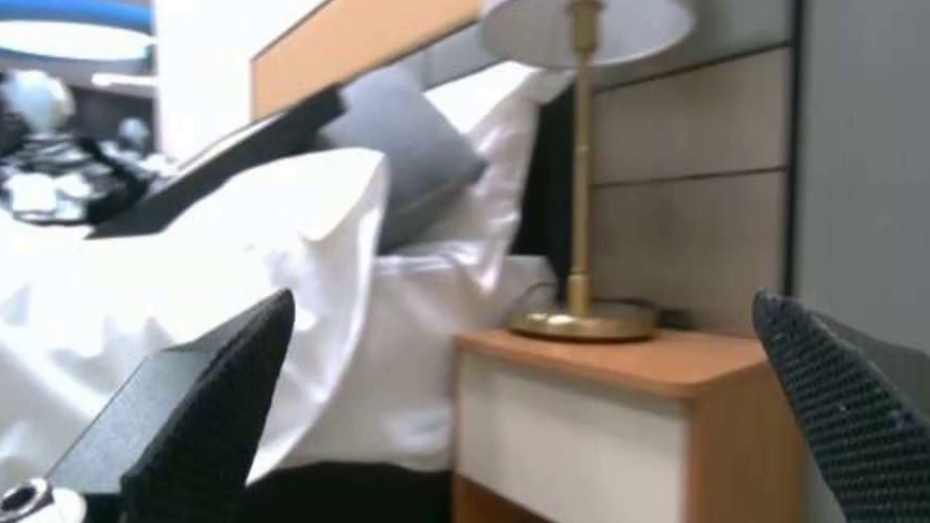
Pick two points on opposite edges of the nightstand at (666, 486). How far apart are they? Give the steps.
Real span ≈ 51.9 cm
Edge pixels: (454, 486), (801, 486)
Apparent span = 801 − 454 = 347 px
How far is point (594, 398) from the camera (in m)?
0.620
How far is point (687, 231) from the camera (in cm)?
87.2
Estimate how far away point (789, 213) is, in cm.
76.0
